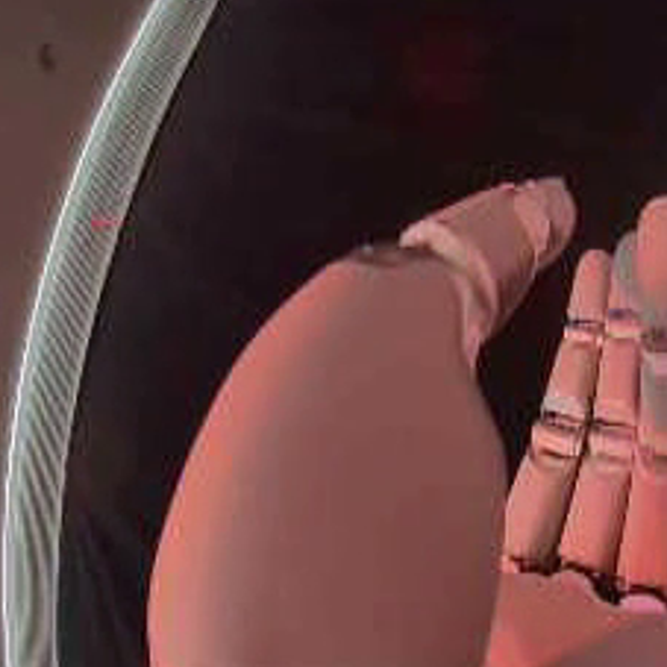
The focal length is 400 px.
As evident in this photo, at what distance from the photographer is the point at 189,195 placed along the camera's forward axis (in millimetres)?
1393

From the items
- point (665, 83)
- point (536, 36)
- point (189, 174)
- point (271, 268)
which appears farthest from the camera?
point (189, 174)

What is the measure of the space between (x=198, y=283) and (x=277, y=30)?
794 mm

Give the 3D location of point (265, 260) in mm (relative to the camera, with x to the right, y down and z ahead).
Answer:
(-184, -154, 1072)

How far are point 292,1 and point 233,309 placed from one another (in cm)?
99.3

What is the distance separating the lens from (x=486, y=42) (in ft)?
2.696

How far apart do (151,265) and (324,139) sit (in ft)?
2.575

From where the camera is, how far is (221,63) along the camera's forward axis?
154.6cm

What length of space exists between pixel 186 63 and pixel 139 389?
4.163 feet

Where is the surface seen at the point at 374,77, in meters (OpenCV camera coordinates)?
(0.082, -0.551, 0.998)

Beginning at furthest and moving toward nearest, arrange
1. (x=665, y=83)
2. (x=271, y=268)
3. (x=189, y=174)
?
(x=189, y=174) → (x=271, y=268) → (x=665, y=83)

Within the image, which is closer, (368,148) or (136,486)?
(368,148)

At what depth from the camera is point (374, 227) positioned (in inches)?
34.86

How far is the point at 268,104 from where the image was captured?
1.247 meters

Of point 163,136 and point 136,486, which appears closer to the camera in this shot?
point 136,486

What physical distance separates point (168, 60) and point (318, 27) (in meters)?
1.095

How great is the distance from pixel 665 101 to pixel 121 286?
1.823 metres

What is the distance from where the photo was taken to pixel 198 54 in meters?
1.731

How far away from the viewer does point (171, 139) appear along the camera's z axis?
162.1cm

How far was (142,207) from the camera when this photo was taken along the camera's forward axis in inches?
63.82

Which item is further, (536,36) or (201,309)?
(201,309)

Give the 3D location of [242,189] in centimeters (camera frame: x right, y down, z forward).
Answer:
(-29.0, -34.5, 120.9)

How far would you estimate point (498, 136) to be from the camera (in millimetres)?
752
